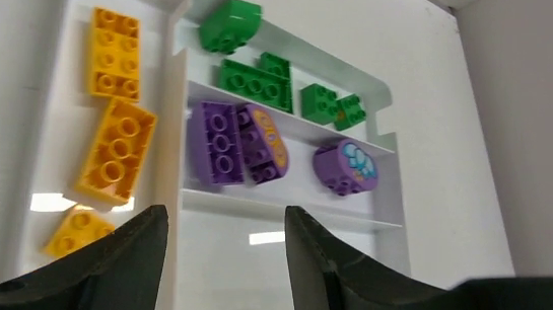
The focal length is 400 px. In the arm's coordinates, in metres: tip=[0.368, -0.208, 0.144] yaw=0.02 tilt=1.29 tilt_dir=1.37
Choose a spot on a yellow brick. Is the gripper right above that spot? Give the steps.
Yellow brick: pixel (83, 226)
Going straight down, the gripper lands at: (110, 252)
Offset right in the picture ≈ -0.025 m
Offset up in the picture ≈ 0.010 m
Picture right, in the arm's axes = (cos(yaw), sin(yaw)) = (cos(0.02), sin(0.02)) = (1.000, 0.020)
Picture up, in the arm's axes = (-sin(yaw), cos(yaw)) = (-0.020, 1.000)
Move = offset right · picture right + offset up · picture up = -0.025 · (1.000, 0.020) + 0.010 · (-0.020, 1.000) = (-0.025, 0.009) m
New position = tip + move = (0.368, -0.208) + (-0.025, 0.009) = (0.343, -0.199) m
Distance to move = √((-0.025)² + 0.009²) = 0.027 m
Lined up (within 0.02 m)? 0.027 ≥ 0.02, so no
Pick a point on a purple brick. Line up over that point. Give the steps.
Purple brick: pixel (216, 150)
Going straight down, the gripper lands at: (110, 252)
Offset right in the picture ≈ 0.062 m
Offset up in the picture ≈ 0.076 m
Picture right, in the arm's axes = (cos(yaw), sin(yaw)) = (cos(0.02), sin(0.02)) = (1.000, 0.020)
Picture up, in the arm's axes = (-sin(yaw), cos(yaw)) = (-0.020, 1.000)
Move = offset right · picture right + offset up · picture up = 0.062 · (1.000, 0.020) + 0.076 · (-0.020, 1.000) = (0.060, 0.077) m
New position = tip + move = (0.368, -0.208) + (0.060, 0.077) = (0.428, -0.131) m
Distance to move = √(0.060² + 0.077²) = 0.098 m
Lined up already (within 0.02 m)? 0.098 ≥ 0.02, so no
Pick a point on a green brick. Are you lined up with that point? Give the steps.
Green brick: pixel (320, 108)
Going straight down, the gripper lands at: (110, 252)
Offset right in the picture ≈ 0.177 m
Offset up in the picture ≈ 0.146 m
Picture right, in the arm's axes = (cos(yaw), sin(yaw)) = (cos(0.02), sin(0.02)) = (1.000, 0.020)
Picture up, in the arm's axes = (-sin(yaw), cos(yaw)) = (-0.020, 1.000)
Move = offset right · picture right + offset up · picture up = 0.177 · (1.000, 0.020) + 0.146 · (-0.020, 1.000) = (0.174, 0.150) m
New position = tip + move = (0.368, -0.208) + (0.174, 0.150) = (0.542, -0.058) m
Distance to move = √(0.174² + 0.150²) = 0.230 m
Lined up (within 0.02 m)? 0.230 ≥ 0.02, so no
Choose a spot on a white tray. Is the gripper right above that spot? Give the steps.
White tray: pixel (225, 307)
Going straight down, the gripper lands at: (110, 252)
Offset right in the picture ≈ 0.089 m
Offset up in the picture ≈ -0.034 m
Picture right, in the arm's axes = (cos(yaw), sin(yaw)) = (cos(0.02), sin(0.02)) = (1.000, 0.020)
Picture up, in the arm's axes = (-sin(yaw), cos(yaw)) = (-0.020, 1.000)
Move = offset right · picture right + offset up · picture up = 0.089 · (1.000, 0.020) + (-0.034) · (-0.020, 1.000) = (0.090, -0.032) m
New position = tip + move = (0.368, -0.208) + (0.090, -0.032) = (0.458, -0.240) m
Distance to move = √(0.090² + (-0.032)²) = 0.096 m
Lined up (within 0.02 m)? 0.096 ≥ 0.02, so no
